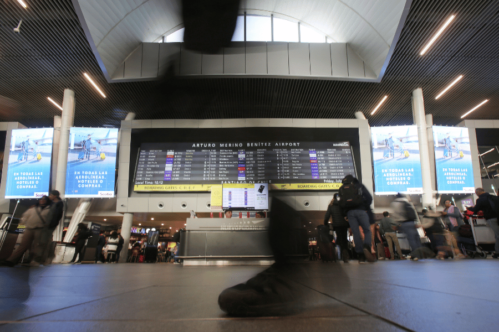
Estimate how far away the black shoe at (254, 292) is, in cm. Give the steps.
Edge pixels: (218, 295), (298, 291)
Actual span parallel to the image plane: about 25.9 cm
Span in pixels = sqrt((298 - 218)^2 + (295 - 291)^2) = 80 px
Focal length: about 300 px
Depth = focal length * actual span / span in pixels = 300 * 25.9 / 80 = 97.1 cm
